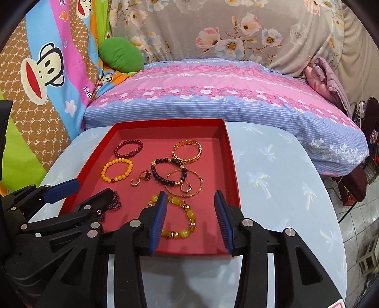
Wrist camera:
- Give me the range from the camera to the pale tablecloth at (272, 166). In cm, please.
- 24.3 centimeters from the camera.
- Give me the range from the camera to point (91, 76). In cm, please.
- 45.6 centimeters from the camera.
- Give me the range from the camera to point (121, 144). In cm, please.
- 30.4 centimeters from the camera.
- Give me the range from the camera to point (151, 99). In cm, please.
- 41.2 centimeters from the camera.
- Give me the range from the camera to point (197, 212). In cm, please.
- 19.2 centimeters from the camera.
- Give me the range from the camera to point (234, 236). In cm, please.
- 6.9 centimeters from the camera.
